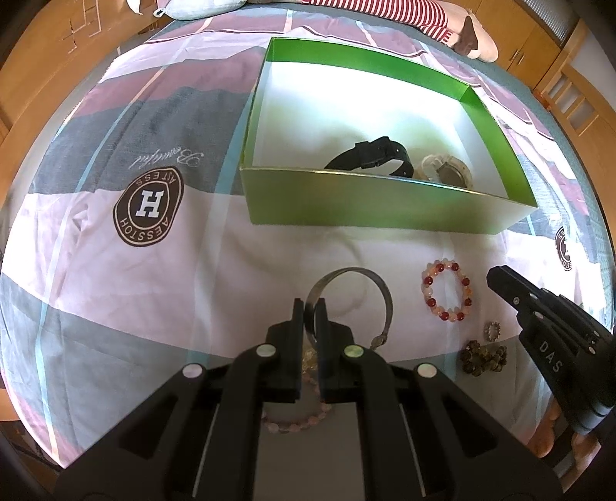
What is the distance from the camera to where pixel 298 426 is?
13.5 cm

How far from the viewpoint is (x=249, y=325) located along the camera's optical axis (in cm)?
15.9

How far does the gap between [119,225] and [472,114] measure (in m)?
0.437

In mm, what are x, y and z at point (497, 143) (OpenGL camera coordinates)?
(230, 123, -198)

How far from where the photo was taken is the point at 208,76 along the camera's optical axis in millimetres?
250

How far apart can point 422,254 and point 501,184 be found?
0.487 ft

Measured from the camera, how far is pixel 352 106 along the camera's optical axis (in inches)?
10.03

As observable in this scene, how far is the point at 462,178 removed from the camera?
0.630ft

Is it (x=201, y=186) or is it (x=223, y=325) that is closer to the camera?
(x=223, y=325)

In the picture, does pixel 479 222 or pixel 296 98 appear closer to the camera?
pixel 479 222

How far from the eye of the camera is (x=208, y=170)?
0.199m

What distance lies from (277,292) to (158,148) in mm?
199

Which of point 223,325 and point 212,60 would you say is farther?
point 212,60

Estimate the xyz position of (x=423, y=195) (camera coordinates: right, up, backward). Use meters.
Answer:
(0.078, 0.034, -0.145)

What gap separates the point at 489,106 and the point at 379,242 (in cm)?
50.3

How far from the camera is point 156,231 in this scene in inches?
6.80

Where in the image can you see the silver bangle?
(379, 305)

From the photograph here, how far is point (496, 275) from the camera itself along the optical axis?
0.139 meters
